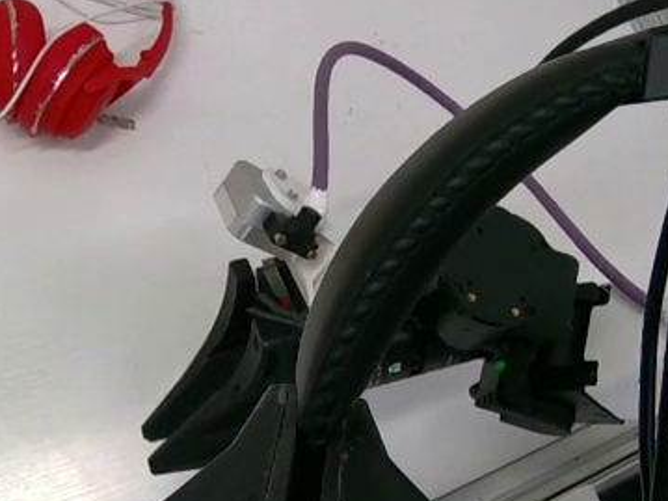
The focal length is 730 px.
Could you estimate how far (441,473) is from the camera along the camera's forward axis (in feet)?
1.91

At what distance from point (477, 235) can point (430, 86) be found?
0.39 m

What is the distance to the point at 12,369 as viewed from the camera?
53.2 centimetres

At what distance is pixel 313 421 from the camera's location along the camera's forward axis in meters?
0.11

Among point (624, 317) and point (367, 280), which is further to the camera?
point (624, 317)

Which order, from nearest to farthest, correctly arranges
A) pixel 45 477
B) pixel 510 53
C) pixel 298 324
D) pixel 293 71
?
pixel 298 324 < pixel 45 477 < pixel 293 71 < pixel 510 53

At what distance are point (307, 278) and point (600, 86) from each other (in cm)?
26.0

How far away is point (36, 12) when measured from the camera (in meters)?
0.56

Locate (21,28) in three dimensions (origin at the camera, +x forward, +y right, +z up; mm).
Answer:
(545, -224, 158)

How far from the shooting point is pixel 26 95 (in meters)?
0.54

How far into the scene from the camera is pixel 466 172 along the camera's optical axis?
0.355ft

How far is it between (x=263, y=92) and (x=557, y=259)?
38.3 cm

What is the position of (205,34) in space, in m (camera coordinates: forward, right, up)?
(0.671, -0.113, 0.190)

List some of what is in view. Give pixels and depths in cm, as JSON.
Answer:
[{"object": "padded headband", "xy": [497, 170], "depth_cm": 10.8}]

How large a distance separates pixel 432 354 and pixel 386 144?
0.32 meters

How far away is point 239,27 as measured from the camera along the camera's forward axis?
683 mm

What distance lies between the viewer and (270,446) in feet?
0.36

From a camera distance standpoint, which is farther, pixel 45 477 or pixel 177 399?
pixel 45 477
